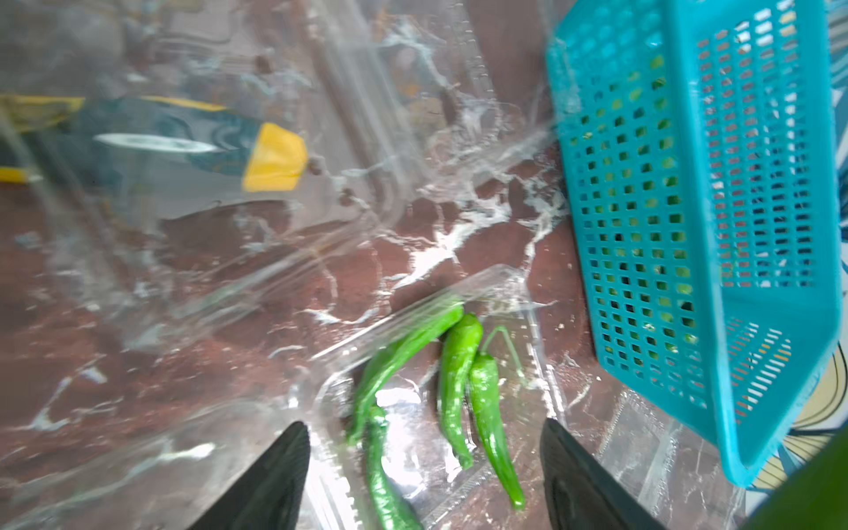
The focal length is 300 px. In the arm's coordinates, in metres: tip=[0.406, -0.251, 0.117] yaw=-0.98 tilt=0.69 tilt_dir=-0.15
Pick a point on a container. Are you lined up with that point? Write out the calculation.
Container: at (452, 495)
Where the gripper would land if it went straight down: (346, 357)
Gap right in the image ≈ 0.076 m
Gap up in the image ≈ -0.104 m
Image right, in the arm's axes = (cos(yaw), sin(yaw)) = (cos(-0.98), sin(-0.98)) = (0.557, -0.830)
Image up, in the arm's axes = (-sin(yaw), cos(yaw)) = (0.830, 0.557)
Move = gap right × image right + gap up × image up = 0.076 × (0.557, -0.830) + (-0.104) × (0.830, 0.557) = (-0.044, -0.121) m
Target = tip + move = (0.406, -0.251) + (-0.044, -0.121) = (0.362, -0.372) m
Distance to move = √((-0.044)² + (-0.121)²) = 0.129 m
Lined up (within 0.02 m)? 0.129 ≥ 0.02, so no
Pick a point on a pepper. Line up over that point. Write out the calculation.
Pepper: at (484, 369)
Where the gripper would land if it went straight down: (346, 357)
Gap right in the image ≈ 0.089 m
Gap up in the image ≈ -0.015 m
Image right, in the arm's axes = (cos(yaw), sin(yaw)) = (cos(-0.98), sin(-0.98)) = (0.557, -0.830)
Image up, in the arm's axes = (-sin(yaw), cos(yaw)) = (0.830, 0.557)
Move = gap right × image right + gap up × image up = 0.089 × (0.557, -0.830) + (-0.015) × (0.830, 0.557) = (0.037, -0.082) m
Target = tip + move = (0.406, -0.251) + (0.037, -0.082) = (0.443, -0.333) m
Distance to move = √(0.037² + (-0.082)²) = 0.090 m
Lined up before moving (within 0.02 m)? 0.090 ≥ 0.02, so no
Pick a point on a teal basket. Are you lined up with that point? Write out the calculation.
Teal basket: at (690, 89)
Where the gripper would land if it went straight down: (346, 357)
Gap right in the image ≈ 0.158 m
Gap up in the image ≈ 0.139 m
Image right, in the arm's axes = (cos(yaw), sin(yaw)) = (cos(-0.98), sin(-0.98)) = (0.557, -0.830)
Image up, in the arm's axes = (-sin(yaw), cos(yaw)) = (0.830, 0.557)
Move = gap right × image right + gap up × image up = 0.158 × (0.557, -0.830) + 0.139 × (0.830, 0.557) = (0.203, -0.054) m
Target = tip + move = (0.406, -0.251) + (0.203, -0.054) = (0.609, -0.305) m
Distance to move = √(0.203² + (-0.054)²) = 0.210 m
Lined up (within 0.02 m)? 0.210 ≥ 0.02, so no
